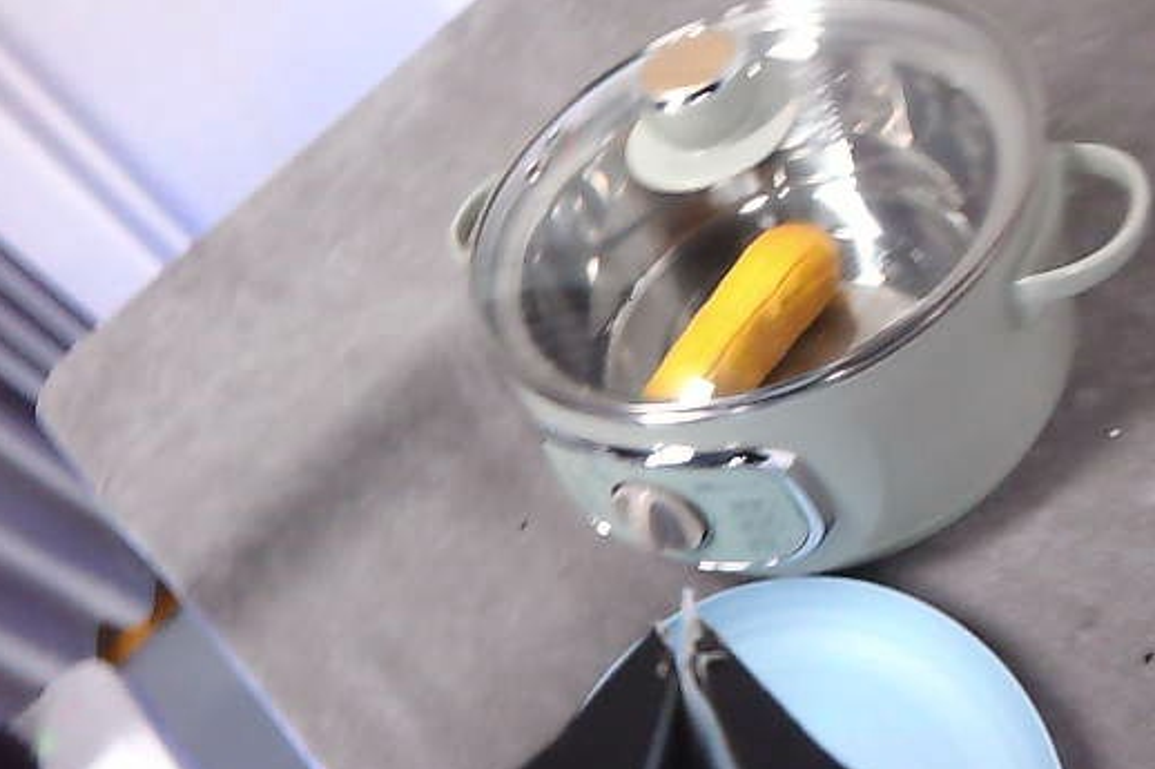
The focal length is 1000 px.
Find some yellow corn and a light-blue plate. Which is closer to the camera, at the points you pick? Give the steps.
Yellow corn: at (781, 281), depth ≈ 44.4 cm
Light-blue plate: at (895, 687), depth ≈ 40.3 cm
Comparison: 40.3 < 44.4
Answer: light-blue plate
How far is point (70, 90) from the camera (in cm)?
125.8
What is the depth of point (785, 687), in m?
0.42
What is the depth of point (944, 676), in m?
0.40
